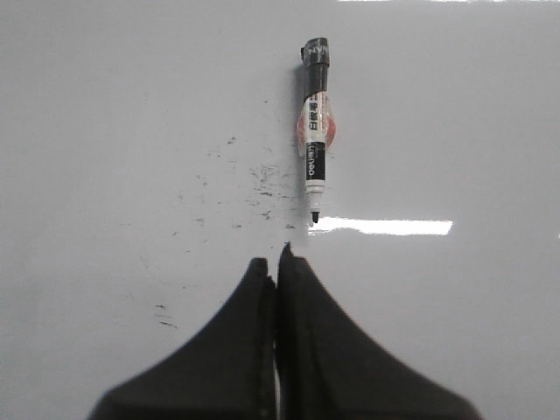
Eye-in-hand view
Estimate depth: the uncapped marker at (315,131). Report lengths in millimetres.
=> around 313 millimetres
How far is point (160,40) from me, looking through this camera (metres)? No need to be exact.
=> around 0.35 metres
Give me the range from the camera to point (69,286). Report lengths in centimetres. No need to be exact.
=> around 32 centimetres
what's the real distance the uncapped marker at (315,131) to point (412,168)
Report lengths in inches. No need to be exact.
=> around 3 inches
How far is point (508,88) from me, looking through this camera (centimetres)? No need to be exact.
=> around 34 centimetres
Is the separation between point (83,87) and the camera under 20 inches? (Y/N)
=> Y
